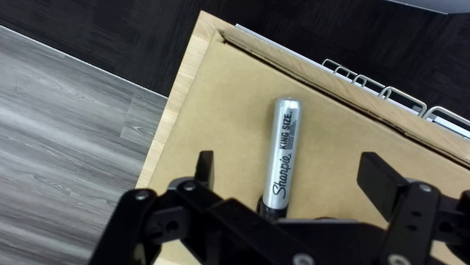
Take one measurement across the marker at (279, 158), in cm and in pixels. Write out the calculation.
Real size ≈ 1.9 cm
Opposite edges: (269, 157), (293, 161)
Apparent size = √((293 − 269)² + (161 − 157)²) = 24 px
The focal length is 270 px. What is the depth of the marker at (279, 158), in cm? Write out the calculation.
Depth = focal length × real size ÷ apparent size = 270 × 1.9 ÷ 24 = 21.4 cm
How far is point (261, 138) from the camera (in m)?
0.22
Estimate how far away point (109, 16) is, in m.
1.04
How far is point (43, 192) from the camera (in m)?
1.34
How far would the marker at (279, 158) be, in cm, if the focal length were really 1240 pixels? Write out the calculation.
Depth = focal length × real size ÷ apparent size = 1240 × 1.9 ÷ 24 = 98.2 cm
